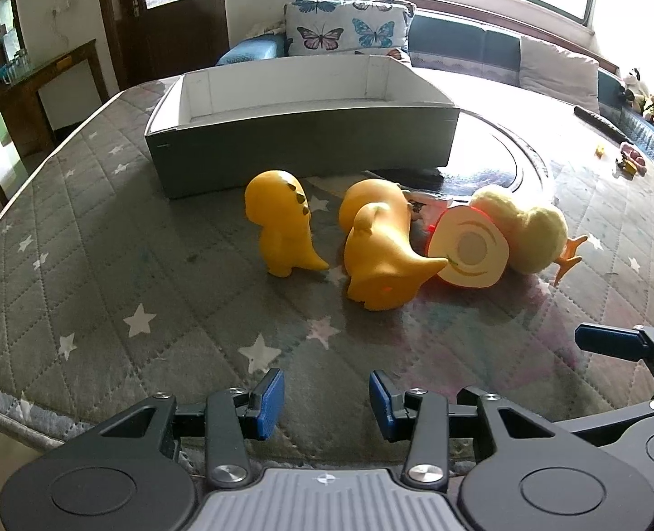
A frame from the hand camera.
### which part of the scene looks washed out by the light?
the upper right, by the window

### quick q: pixel x=271, y=477 farther from cam than the small upright yellow dinosaur at x=283, y=229? Yes or no?
no

### How far from pixel x=480, y=406 is the small upright yellow dinosaur at x=283, y=229?
0.146 m

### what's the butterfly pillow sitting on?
the blue sofa

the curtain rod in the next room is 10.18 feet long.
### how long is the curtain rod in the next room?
it's 10.18 feet long.

### Tell me the distance from the viewpoint to the grey open box at x=298, y=149.
0.273 m

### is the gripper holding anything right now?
no, its jaws are open and empty.

